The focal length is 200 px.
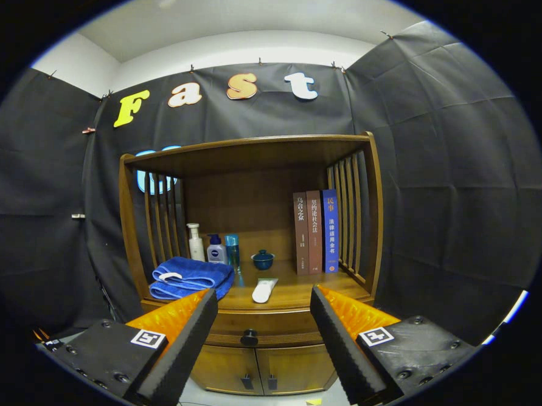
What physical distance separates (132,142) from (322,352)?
148.4 centimetres

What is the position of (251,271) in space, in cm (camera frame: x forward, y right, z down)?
(57.9, -5.9, 24.4)

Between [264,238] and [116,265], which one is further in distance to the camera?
[116,265]

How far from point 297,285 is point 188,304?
1.352ft

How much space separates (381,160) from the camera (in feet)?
3.132

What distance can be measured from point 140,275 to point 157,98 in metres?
1.324

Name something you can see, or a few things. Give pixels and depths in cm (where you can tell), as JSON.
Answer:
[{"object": "blue-capped lotion bottle", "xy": [216, 250], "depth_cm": 59.0}, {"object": "folded blue towel", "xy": [190, 277], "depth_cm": 40.5}, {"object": "countertop", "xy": [289, 288], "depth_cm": 45.4}, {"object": "white tube", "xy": [264, 290], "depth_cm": 40.3}, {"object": "small blue lidded cup", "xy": [263, 260], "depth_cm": 57.7}, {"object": "wooden cabinet", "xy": [258, 166]}]

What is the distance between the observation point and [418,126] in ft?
2.191

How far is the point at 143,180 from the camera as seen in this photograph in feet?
3.191

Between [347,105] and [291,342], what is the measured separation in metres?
1.395

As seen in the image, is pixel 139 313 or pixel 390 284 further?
pixel 139 313

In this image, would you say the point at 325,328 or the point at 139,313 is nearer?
the point at 325,328

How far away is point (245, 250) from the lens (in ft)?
2.303

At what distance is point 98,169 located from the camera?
3.131 ft

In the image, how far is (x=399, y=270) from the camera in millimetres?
803

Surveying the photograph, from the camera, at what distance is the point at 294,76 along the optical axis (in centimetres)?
109.3

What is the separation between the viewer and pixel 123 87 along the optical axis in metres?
1.039

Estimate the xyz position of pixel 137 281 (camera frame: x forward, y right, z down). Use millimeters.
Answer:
(349, -308, 206)
